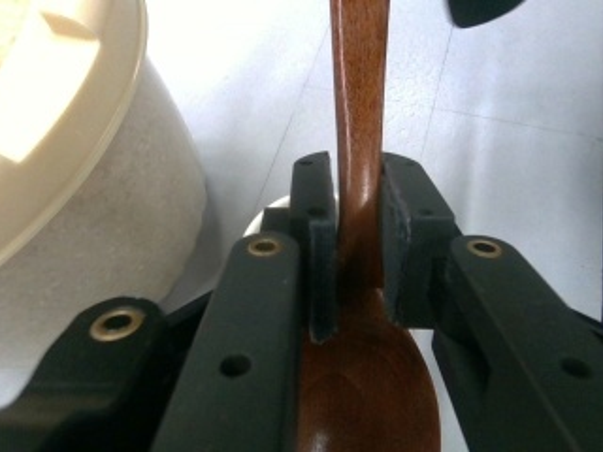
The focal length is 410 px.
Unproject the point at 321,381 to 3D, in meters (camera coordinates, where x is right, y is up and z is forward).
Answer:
(0.005, -0.039, 0.102)

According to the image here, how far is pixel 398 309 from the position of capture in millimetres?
92

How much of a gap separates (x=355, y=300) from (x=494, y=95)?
0.231 metres

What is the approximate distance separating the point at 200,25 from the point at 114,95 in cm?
24.7

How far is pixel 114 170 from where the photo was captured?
5.81 inches

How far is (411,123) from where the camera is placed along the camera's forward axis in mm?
269

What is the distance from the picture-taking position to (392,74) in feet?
0.946

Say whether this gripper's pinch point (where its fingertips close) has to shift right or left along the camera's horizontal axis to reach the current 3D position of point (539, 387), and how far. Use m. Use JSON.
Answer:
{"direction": "right", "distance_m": 0.019}

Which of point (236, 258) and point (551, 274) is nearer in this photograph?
point (236, 258)

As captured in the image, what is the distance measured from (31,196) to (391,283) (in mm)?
95

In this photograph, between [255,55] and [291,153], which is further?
[255,55]

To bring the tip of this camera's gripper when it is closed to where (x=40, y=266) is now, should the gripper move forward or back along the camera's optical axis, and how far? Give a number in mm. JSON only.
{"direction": "forward", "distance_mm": 30}

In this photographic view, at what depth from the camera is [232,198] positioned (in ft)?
0.864

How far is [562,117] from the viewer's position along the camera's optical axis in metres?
0.256

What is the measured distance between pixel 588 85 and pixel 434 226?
26.2 centimetres

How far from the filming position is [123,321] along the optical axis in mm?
69

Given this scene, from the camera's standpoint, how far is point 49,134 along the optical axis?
0.110 metres

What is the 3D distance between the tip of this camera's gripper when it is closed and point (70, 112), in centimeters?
7.7

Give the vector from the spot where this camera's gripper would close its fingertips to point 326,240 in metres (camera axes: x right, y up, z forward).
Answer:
(-0.005, -0.008, -0.020)

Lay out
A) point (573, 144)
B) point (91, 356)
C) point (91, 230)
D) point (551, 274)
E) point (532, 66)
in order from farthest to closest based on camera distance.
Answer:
point (532, 66) > point (573, 144) > point (551, 274) > point (91, 230) > point (91, 356)

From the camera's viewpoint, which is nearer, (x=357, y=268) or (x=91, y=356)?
(x=91, y=356)

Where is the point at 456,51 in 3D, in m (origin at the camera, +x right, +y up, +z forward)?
(0.113, 0.127, 0.290)

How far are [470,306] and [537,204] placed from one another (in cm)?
19.9

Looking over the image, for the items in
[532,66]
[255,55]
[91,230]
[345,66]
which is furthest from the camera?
[255,55]

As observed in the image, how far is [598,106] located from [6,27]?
313 millimetres

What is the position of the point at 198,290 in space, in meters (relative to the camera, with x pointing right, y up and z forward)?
(-0.059, -0.038, 0.240)

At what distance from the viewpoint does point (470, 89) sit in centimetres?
27.4
